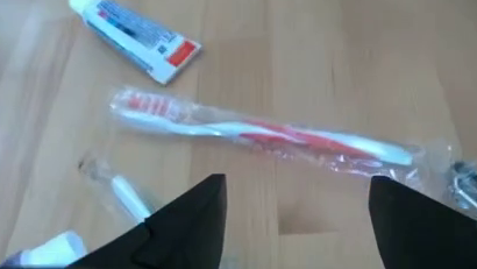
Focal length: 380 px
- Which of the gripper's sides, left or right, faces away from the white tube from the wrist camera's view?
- Right
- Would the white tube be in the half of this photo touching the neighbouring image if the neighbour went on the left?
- Yes
